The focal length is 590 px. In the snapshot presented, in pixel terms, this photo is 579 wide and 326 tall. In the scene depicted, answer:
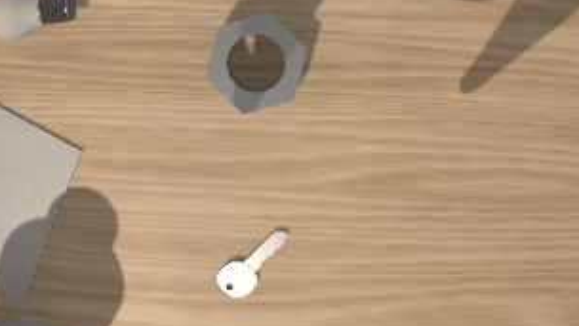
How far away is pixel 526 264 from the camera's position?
290 millimetres

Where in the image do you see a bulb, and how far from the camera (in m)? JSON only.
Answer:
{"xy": [27, 12], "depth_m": 0.236}

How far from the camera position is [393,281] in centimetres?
29.0

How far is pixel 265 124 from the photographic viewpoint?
27.1 centimetres

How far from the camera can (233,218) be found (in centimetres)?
28.1

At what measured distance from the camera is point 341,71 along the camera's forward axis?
26.6 cm

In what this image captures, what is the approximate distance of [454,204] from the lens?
0.28m

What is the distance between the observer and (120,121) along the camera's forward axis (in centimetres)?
26.9

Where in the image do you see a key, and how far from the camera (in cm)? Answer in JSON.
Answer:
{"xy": [248, 265], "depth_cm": 28.3}

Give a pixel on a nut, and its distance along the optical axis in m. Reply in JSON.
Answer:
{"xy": [231, 86], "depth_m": 0.246}
